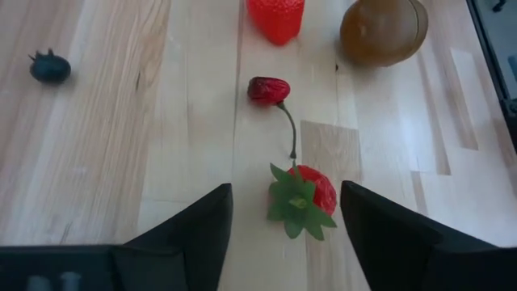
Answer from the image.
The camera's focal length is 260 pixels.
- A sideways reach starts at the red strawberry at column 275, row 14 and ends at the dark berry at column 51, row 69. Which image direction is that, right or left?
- Left.
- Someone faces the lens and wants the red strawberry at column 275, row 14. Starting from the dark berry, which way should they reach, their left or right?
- Left.
